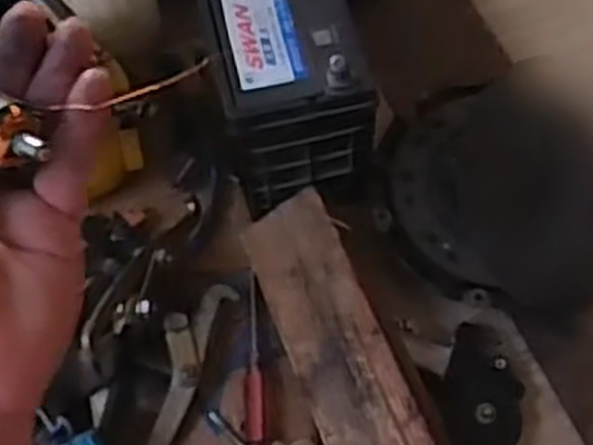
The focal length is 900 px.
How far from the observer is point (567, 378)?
83.0 cm

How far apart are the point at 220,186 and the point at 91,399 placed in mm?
238

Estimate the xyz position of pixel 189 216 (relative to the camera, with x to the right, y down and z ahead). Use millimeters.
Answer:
(-102, -6, 886)

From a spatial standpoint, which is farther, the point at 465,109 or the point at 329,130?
the point at 465,109

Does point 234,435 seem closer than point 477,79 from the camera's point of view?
Yes

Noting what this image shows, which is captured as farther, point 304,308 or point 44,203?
point 304,308

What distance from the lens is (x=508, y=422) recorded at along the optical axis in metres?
0.794

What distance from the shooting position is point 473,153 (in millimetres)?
931

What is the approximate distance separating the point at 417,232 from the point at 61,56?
555mm

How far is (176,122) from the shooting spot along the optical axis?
37.10 inches

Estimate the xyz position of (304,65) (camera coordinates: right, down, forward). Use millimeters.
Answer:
(7, -132, 754)

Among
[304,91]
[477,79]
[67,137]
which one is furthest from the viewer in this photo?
[477,79]

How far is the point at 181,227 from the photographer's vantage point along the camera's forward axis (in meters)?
0.881

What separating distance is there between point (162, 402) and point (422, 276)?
0.900ft

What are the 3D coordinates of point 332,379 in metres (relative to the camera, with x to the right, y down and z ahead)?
(0.031, 0.136, 0.783)

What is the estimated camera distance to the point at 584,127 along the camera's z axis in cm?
90.4

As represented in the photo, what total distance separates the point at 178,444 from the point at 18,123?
530mm

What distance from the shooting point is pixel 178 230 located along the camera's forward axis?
0.879 metres

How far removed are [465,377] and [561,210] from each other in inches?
8.09

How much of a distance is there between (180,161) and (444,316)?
0.309m

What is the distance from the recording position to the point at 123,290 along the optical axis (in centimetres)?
79.7

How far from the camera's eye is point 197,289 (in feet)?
2.816

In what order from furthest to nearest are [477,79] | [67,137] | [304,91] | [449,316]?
[477,79] > [449,316] > [304,91] > [67,137]
